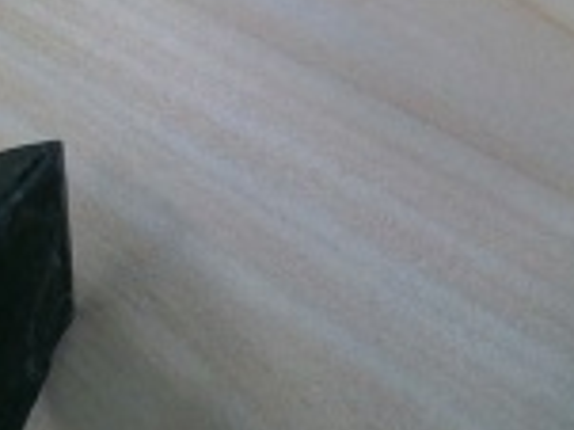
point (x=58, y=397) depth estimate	10.3 cm
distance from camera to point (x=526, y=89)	11.7 cm
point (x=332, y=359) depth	10.3 cm
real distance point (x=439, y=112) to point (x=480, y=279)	2.5 cm
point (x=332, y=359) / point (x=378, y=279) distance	1.2 cm
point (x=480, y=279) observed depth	10.6 cm
